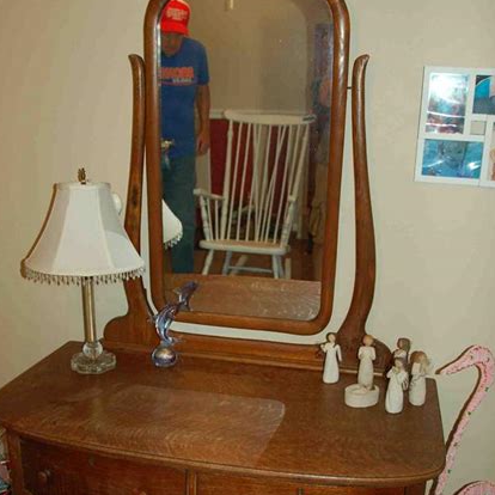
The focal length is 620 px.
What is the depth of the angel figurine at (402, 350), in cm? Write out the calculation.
Opposite edges: (401, 337), (397, 365)
True size ≈ 7.6 cm
Apparent size = √((401 - 397)² + (365 - 337)²) = 28 px
Depth = focal length × true size / apparent size = 620 × 7.6 / 28 = 168.3 cm
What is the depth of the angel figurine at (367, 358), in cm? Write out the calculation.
Opposite edges: (367, 334), (365, 387)
True size ≈ 14.0 cm
Apparent size = √((367 - 365)² + (387 - 334)²) = 53 px
Depth = focal length × true size / apparent size = 620 × 14.0 / 53 = 163.8 cm
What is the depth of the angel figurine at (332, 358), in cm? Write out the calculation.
Opposite edges: (330, 332), (332, 384)
True size ≈ 14.4 cm
Apparent size = √((332 - 330)² + (384 - 332)²) = 52 px
Depth = focal length × true size / apparent size = 620 × 14.4 / 52 = 171.7 cm
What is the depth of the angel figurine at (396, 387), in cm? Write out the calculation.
Opposite edges: (399, 359), (394, 414)
True size ≈ 14.0 cm
Apparent size = √((399 - 394)² + (414 - 359)²) = 55 px
Depth = focal length × true size / apparent size = 620 × 14.0 / 55 = 157.8 cm
